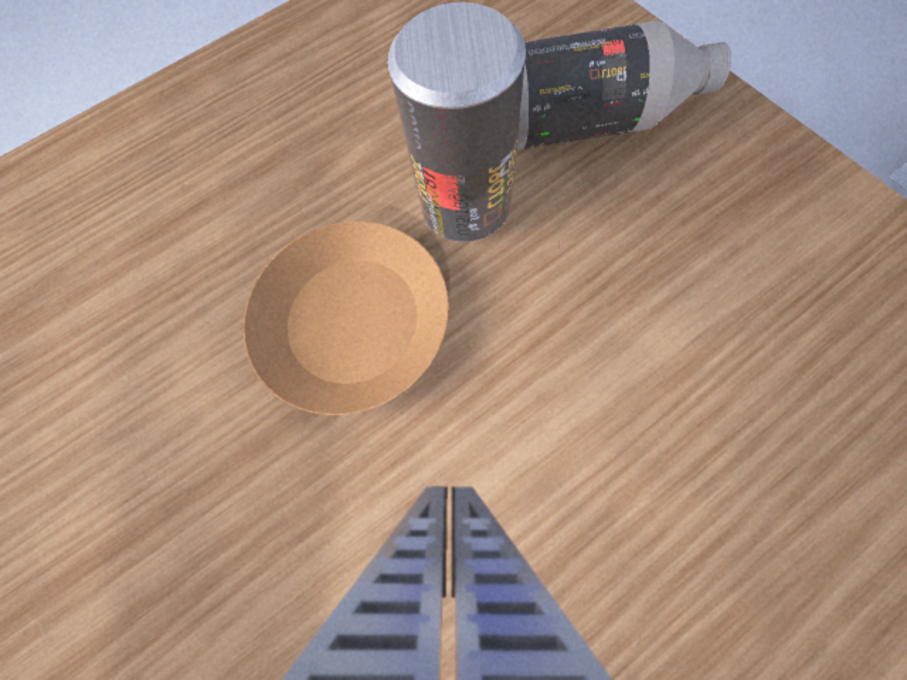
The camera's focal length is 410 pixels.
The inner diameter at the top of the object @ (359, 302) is 0.13 meters.
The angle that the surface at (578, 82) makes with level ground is 41°.
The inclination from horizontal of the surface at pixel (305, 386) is 35°.
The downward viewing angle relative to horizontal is 71°.
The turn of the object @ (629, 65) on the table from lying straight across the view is 7°.
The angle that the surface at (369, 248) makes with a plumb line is 55°.
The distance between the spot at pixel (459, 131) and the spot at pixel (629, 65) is 0.14 meters.
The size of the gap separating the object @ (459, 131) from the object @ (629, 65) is 0.01 meters.
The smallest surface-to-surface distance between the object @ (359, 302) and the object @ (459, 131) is 0.02 meters.
